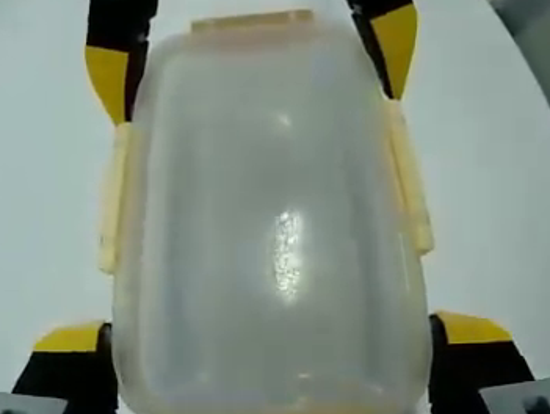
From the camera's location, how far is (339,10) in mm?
245

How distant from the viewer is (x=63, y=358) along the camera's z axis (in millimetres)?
74

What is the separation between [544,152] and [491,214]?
0.274 feet

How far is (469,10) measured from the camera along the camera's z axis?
246 millimetres

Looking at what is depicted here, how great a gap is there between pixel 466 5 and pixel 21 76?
18.15 inches

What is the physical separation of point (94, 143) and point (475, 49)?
319 millimetres

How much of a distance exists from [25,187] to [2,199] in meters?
0.03

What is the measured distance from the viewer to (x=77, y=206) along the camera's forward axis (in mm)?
196

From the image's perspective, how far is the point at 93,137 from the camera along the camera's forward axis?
0.21 meters

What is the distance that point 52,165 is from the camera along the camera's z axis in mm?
207

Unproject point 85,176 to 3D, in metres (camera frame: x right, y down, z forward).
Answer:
(-0.131, -0.018, 0.203)

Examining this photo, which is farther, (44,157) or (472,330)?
(44,157)

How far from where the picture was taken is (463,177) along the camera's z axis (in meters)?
0.19

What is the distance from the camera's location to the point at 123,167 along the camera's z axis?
130mm

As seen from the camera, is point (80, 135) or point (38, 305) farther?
point (80, 135)

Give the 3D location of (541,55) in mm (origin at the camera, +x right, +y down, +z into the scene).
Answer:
(272, -141, 228)

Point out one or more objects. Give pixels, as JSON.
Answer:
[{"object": "clear plastic food container", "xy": [265, 215]}]

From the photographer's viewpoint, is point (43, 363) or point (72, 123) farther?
point (72, 123)
